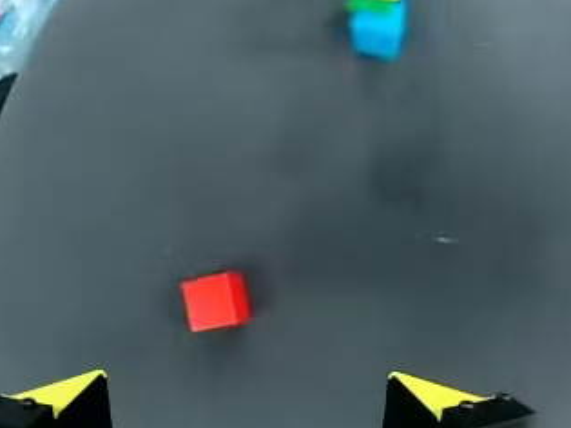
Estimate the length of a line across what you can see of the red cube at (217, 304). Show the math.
True span ≈ 3.2 cm
Opposite edges: (211, 275), (222, 328)
Apparent span = √((222 − 211)² + (328 − 275)²) = 54 px
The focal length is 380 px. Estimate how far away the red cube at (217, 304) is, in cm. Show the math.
Distance from the camera = focal length × true span / apparent span = 380 × 3.2 / 54 = 22.5 cm
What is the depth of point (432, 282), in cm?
21.1
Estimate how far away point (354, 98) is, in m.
0.24
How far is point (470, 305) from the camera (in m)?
0.20
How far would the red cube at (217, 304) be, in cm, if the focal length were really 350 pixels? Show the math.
Distance from the camera = focal length × true span / apparent span = 350 × 3.2 / 54 = 20.7 cm
